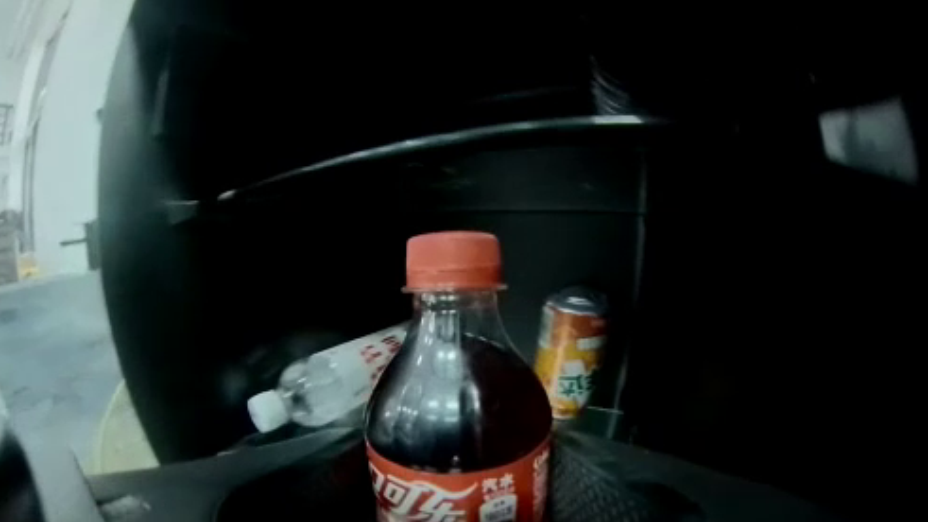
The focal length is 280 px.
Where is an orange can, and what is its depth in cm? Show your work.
Position in the image: (571, 354)
Endpoints: (537, 350), (600, 361)
Apparent size = sqrt((600 - 537)^2 + (361 - 350)^2) = 64 px
Actual size: about 5.9 cm
Depth = focal length * actual size / apparent size = 280 * 5.9 / 64 = 25.8 cm
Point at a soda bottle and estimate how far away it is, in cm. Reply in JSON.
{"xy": [458, 445], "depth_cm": 6.6}
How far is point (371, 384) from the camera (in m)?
0.262
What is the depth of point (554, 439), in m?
0.080
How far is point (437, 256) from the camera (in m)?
0.078
